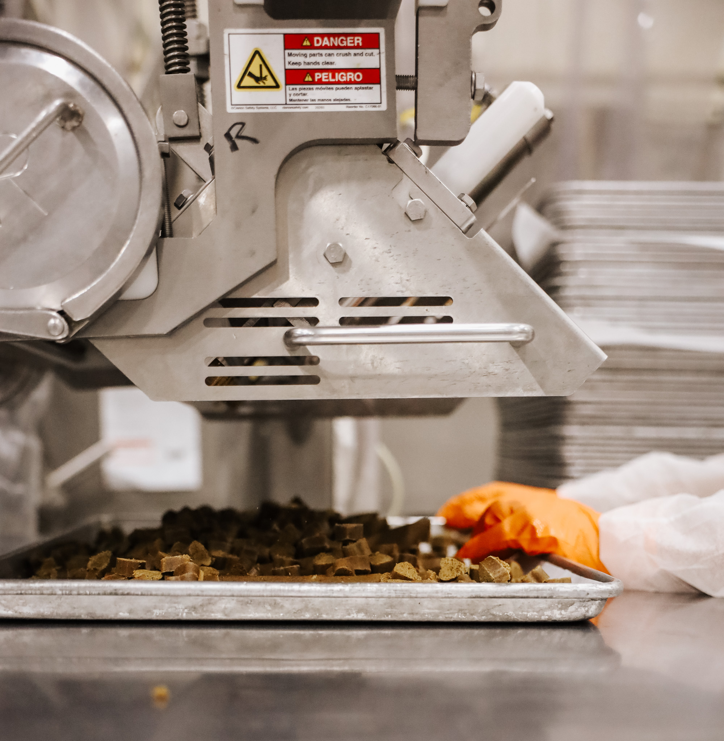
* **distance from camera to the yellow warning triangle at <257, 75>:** 76.6cm
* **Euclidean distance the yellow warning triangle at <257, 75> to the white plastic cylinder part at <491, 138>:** 23.0cm
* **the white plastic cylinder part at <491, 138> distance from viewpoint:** 83.0cm
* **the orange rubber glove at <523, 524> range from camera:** 89.7cm
